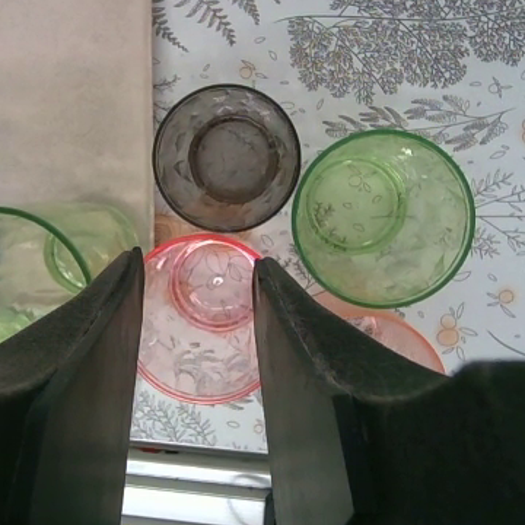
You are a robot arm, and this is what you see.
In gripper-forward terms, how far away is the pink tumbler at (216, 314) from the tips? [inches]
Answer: 3.8 inches.
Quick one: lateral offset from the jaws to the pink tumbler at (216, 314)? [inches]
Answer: Right: 0.4 inches.
